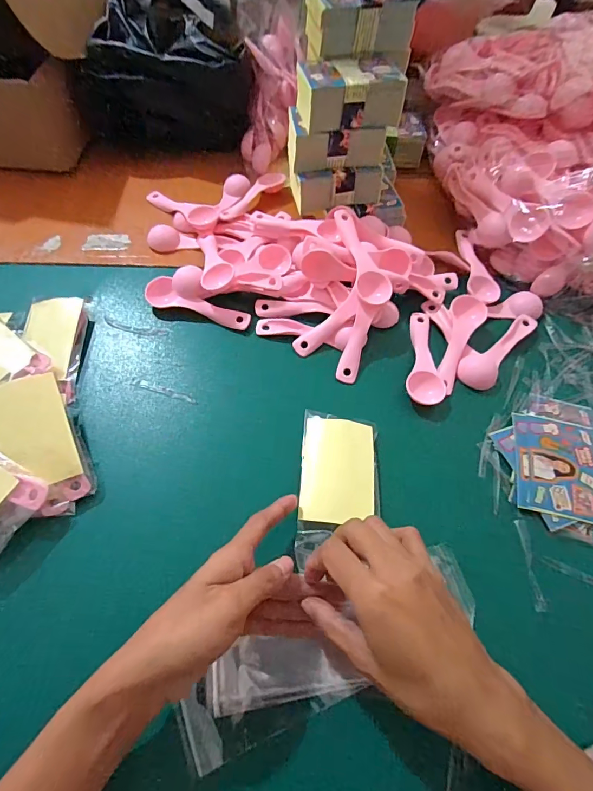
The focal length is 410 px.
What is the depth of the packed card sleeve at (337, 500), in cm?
34.5
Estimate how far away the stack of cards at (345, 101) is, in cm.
40.2
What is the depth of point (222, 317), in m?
0.427
